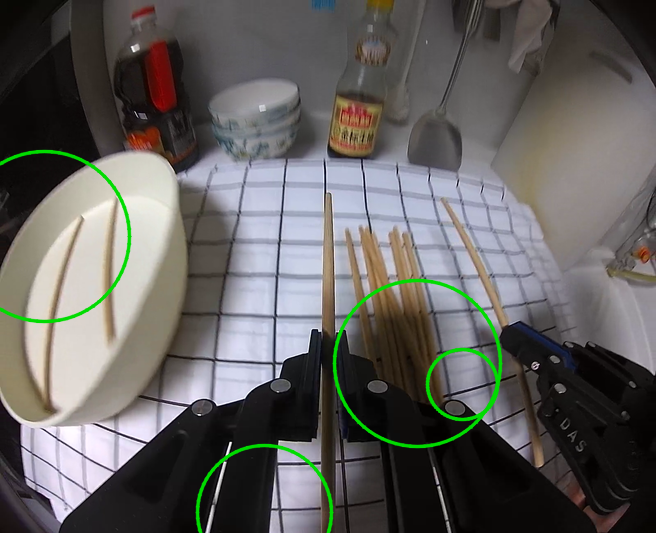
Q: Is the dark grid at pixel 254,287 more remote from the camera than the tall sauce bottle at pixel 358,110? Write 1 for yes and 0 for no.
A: 0
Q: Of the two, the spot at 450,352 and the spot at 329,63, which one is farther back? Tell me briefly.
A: The spot at 329,63 is further away.
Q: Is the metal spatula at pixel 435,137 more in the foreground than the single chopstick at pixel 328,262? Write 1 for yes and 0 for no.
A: 0
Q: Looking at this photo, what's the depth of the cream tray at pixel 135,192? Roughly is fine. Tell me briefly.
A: Depth: 22cm.
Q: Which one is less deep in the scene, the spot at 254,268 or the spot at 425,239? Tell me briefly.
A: That would be the spot at 254,268.
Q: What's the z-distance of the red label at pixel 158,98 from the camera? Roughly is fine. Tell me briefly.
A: Roughly 19cm from the viewpoint.
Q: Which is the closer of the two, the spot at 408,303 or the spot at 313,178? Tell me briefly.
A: The spot at 408,303 is closest.
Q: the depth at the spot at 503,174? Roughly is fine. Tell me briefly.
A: I'd estimate 39cm.
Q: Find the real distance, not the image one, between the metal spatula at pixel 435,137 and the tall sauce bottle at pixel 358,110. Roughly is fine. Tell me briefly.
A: Straight line: 12cm.
